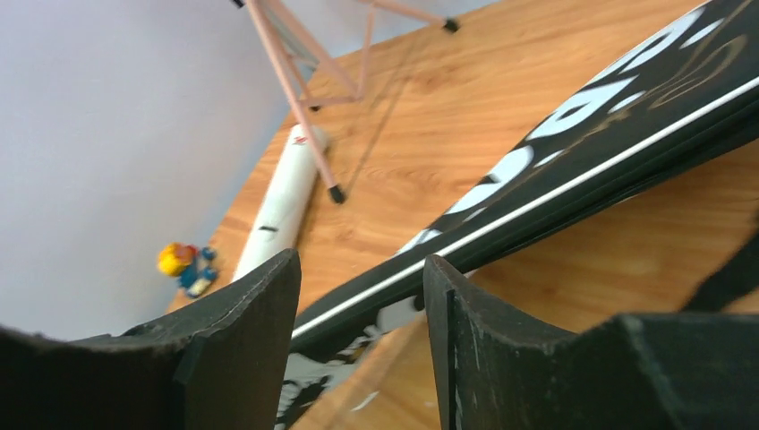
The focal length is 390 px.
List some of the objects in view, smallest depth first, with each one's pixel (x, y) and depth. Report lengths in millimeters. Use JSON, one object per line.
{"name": "pink metal folding stand", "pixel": [299, 98], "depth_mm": 525}
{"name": "white cylindrical roll", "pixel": [276, 227], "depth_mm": 547}
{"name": "colorful plastic toy", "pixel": [193, 270], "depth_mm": 674}

